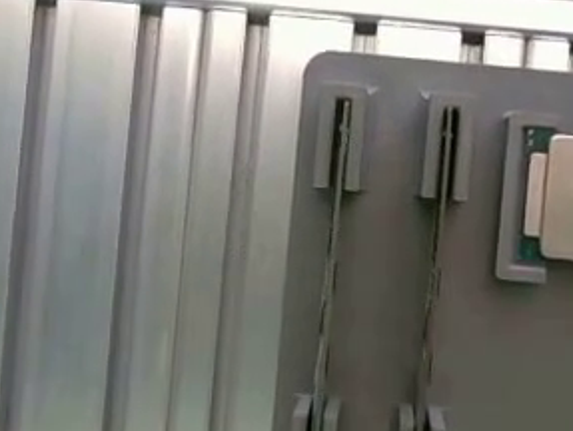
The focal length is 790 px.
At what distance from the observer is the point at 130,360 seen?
300 millimetres

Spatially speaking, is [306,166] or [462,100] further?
[306,166]

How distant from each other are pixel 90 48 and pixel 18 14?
30 mm

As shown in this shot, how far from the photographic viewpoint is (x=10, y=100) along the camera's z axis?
30.2 centimetres

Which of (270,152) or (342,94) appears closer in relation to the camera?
(342,94)

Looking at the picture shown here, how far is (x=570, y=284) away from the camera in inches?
10.71

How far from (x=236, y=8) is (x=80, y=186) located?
88 millimetres

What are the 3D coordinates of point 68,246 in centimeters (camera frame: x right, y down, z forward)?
(-8.0, 1.1, 30.2)

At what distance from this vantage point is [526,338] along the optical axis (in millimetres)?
274

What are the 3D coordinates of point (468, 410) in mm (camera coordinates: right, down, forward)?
(65, 69, 277)

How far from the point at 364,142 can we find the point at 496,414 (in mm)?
108

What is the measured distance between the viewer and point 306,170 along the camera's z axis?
0.935 ft

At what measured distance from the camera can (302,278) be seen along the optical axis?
285mm

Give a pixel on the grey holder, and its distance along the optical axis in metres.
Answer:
(534, 382), 0.275 metres

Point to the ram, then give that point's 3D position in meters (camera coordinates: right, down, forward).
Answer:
(432, 302), at (0.052, 0.031, 0.275)

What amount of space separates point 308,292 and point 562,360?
0.308 ft

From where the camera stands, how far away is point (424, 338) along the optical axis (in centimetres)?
27.5

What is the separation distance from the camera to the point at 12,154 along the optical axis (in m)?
0.30

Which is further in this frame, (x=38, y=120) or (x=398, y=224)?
(x=38, y=120)
